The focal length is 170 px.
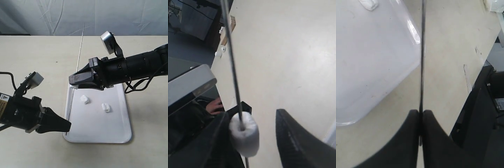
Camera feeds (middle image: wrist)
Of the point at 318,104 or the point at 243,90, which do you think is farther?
the point at 243,90

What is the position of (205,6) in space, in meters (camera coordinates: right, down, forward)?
(-0.384, -0.637, 1.400)

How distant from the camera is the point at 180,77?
155mm

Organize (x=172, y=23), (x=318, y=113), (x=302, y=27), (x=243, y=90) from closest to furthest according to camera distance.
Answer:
(x=318, y=113) → (x=302, y=27) → (x=243, y=90) → (x=172, y=23)

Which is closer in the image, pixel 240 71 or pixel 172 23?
pixel 240 71

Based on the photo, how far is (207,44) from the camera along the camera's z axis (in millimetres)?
1846

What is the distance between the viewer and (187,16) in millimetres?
1680

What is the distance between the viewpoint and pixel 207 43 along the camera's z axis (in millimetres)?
1841

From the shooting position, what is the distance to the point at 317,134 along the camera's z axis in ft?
0.82

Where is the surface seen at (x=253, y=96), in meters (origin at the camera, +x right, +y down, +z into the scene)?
(0.005, 0.030, 0.430)

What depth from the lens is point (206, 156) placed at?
6.9cm

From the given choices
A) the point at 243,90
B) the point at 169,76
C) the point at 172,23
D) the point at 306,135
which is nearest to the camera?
the point at 306,135

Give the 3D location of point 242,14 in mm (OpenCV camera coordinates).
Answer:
(-35, -251, 614)

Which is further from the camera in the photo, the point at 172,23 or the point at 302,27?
the point at 172,23

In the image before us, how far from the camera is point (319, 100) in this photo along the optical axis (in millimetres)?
257

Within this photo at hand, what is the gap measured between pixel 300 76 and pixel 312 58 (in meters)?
0.04

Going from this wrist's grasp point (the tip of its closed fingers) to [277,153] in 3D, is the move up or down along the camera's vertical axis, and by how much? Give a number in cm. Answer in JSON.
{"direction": "down", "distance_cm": 9.5}

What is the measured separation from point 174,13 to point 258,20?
1801 millimetres

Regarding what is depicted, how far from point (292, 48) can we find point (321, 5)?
0.284 feet

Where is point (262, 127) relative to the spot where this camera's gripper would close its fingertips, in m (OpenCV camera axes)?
(0.021, 0.064, 0.252)

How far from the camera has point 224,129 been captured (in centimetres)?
10.4

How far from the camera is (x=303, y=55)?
12.00 inches

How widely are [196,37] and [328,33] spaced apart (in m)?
1.76

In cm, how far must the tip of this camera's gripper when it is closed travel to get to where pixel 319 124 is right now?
16.3

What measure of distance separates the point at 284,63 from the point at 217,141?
281mm

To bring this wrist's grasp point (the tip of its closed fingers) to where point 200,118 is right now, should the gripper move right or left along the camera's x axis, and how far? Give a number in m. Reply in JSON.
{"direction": "left", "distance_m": 0.053}

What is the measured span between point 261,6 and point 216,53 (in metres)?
0.33
